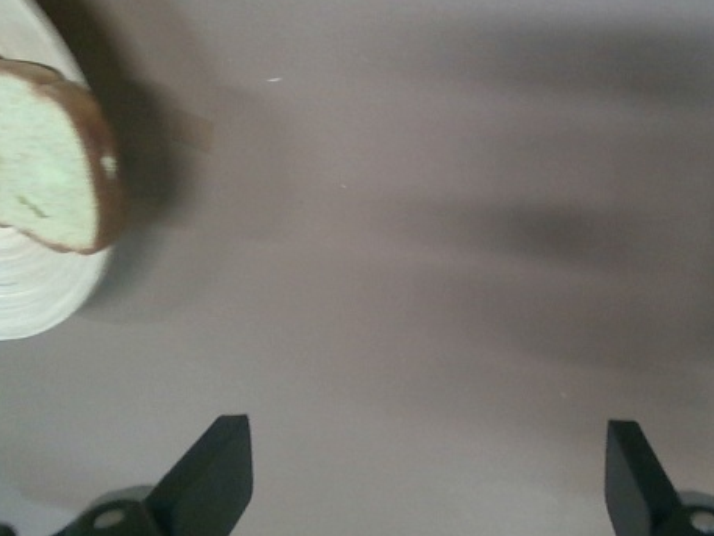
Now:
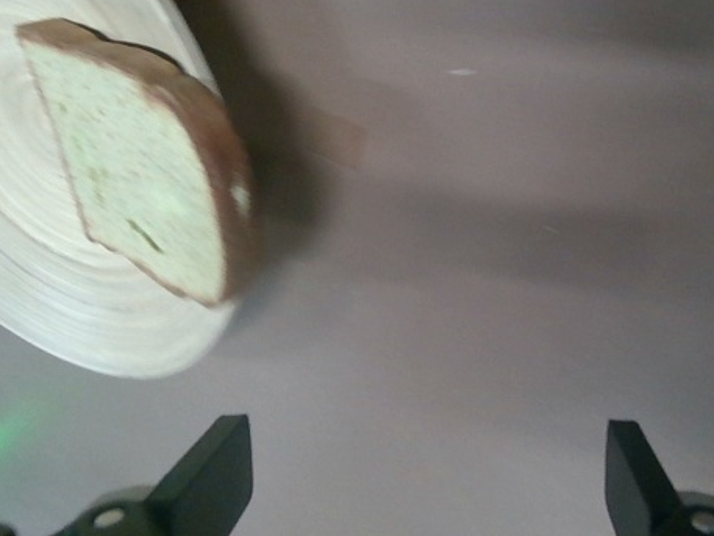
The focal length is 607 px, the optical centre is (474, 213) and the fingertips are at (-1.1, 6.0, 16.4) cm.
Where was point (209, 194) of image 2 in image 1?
[84, 161]
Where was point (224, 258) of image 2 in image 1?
[97, 210]
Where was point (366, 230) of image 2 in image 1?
[215, 198]
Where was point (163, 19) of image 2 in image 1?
[46, 40]
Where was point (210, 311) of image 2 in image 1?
[86, 262]
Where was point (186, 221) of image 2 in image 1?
[66, 186]
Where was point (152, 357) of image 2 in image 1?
[30, 319]
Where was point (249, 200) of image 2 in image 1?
[115, 166]
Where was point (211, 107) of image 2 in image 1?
[86, 99]
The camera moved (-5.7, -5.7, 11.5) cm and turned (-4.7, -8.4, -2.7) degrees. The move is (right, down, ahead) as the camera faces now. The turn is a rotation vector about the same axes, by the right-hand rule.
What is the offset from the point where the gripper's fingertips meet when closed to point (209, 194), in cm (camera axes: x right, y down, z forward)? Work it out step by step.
Match in image 1: (84, 161)
Lens distortion: small
With the camera's turn undone = (84, 161) rotated by (4.7, 8.4, 2.7) degrees = (200, 101)
Shift in y = 101 - 194 = -93 px
Pixels from centre = 101 - 213 = -112 px
Depth = (focal length · move down - pixels from centre · move ahead) / shift = (607 · (-5.7) - (-112) · 11.5) / (-93) = (-3459.9 - (-1288)) / (-93) = -2171.9 / (-93) = 23.4 cm
Right of the camera = (x - centre x) · depth / focal length = (209 - 474) · 23.4 / 607 = -10.2 cm
Down from the camera = (y - centre y) · depth / focal length = (194 - 213) · 23.4 / 607 = -0.7 cm
From the fingertips = (right, down, depth) - fingertips = (-10.2, -0.7, 23.4) - (-1.1, 6.0, 16.4) = (-9.1, -6.7, 7.0) cm
Would closing now pinch that exact spot? no
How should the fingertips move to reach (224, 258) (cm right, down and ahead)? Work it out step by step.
Match in image 1: (97, 210)
Lens distortion: small
With the camera's turn undone = (97, 210) rotated by (4.7, 8.4, 2.7) degrees = (211, 148)
Shift in y = 148 - 258 = -110 px
Pixels from centre = 148 - 213 = -65 px
Depth = (focal length · move down - pixels from centre · move ahead) / shift = (607 · (-5.7) - (-65) · 11.5) / (-110) = (-3459.9 - (-747.5)) / (-110) = -2712.4 / (-110) = 24.7 cm
Right of the camera = (x - centre x) · depth / focal length = (224 - 474) · 24.7 / 607 = -10.2 cm
Down from the camera = (y - centre y) · depth / focal length = (258 - 213) · 24.7 / 607 = 1.8 cm
From the fingertips = (right, down, depth) - fingertips = (-10.2, 1.8, 24.7) - (-1.1, 6.0, 16.4) = (-9.1, -4.2, 8.3) cm
Would closing now pinch that exact spot? no
